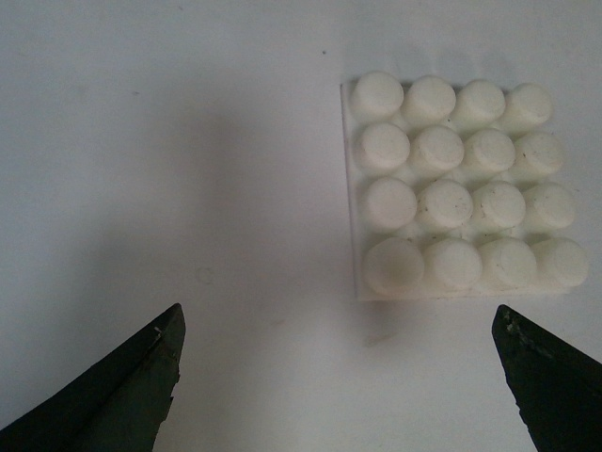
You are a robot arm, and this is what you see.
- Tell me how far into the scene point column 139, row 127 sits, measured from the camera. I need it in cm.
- 18.3 cm
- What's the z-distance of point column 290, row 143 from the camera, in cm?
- 19.2 cm
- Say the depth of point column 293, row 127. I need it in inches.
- 7.7 in
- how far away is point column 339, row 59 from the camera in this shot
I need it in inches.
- 8.2 in
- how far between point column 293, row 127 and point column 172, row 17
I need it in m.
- 0.091 m
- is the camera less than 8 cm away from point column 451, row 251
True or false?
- false
